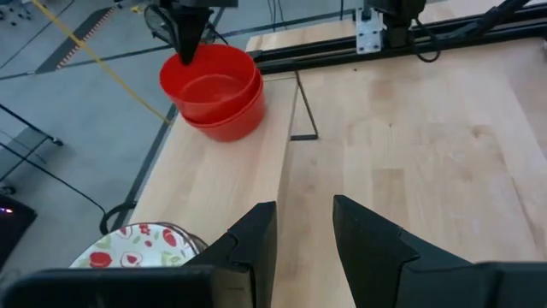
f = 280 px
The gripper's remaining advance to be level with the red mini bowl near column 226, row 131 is 25 cm.
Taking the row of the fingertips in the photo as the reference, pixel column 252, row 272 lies below it.
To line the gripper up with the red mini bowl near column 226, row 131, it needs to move 7 cm left.
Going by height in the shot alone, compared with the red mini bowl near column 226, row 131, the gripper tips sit lower.
